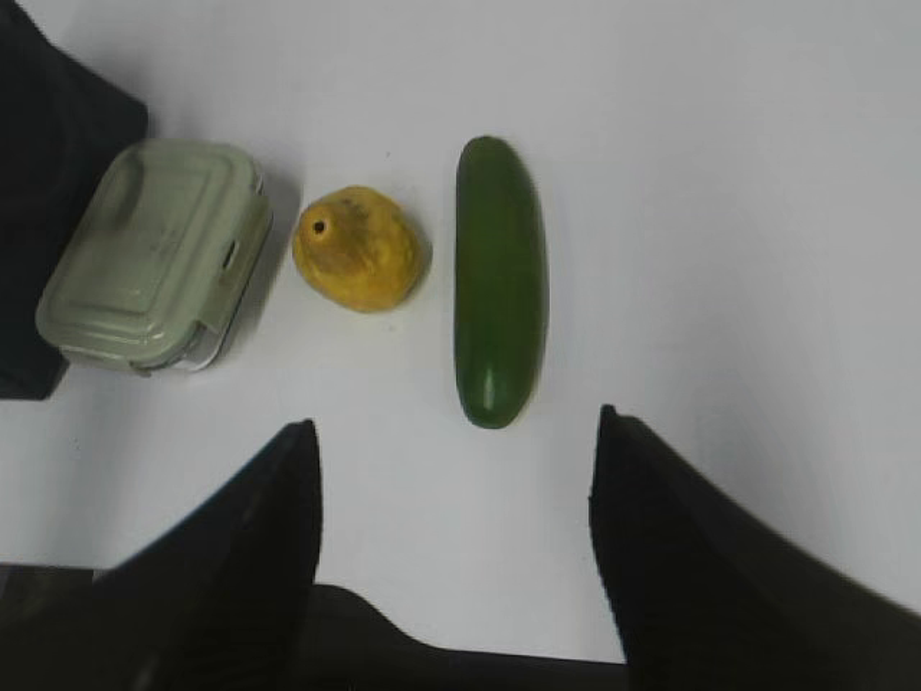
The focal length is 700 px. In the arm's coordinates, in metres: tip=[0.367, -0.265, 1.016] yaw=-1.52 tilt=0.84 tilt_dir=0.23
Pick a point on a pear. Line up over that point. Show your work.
Pear: at (360, 248)
Going straight down, the gripper lands at: (545, 561)
Offset right in the picture ~ -0.085 m
Offset up in the picture ~ 0.154 m
Picture right, in the arm's axes = (cos(yaw), sin(yaw)) = (cos(-1.52), sin(-1.52)) = (0.051, -0.999)
Picture up, in the arm's axes = (-sin(yaw), cos(yaw)) = (0.999, 0.051)
Move = offset right * picture right + offset up * picture up = -0.085 * (0.051, -0.999) + 0.154 * (0.999, 0.051) = (0.150, 0.093) m
Target = tip + move = (0.367, -0.265) + (0.150, 0.093) = (0.517, -0.172) m
Distance to move = sqrt(0.150**2 + 0.093**2) = 0.176 m
Lined up already (within 0.02 m)? 0.176 >= 0.02, so no
